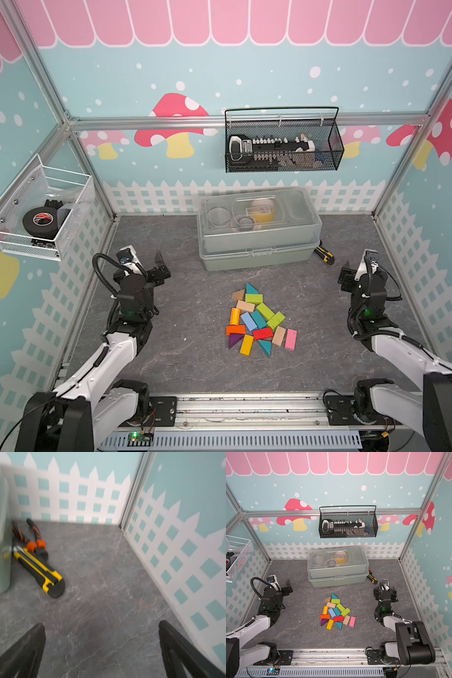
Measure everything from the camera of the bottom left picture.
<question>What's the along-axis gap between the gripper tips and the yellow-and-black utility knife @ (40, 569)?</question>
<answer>15.8 cm along the approach axis.</answer>
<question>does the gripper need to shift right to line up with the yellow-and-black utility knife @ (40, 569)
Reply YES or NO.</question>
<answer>NO</answer>
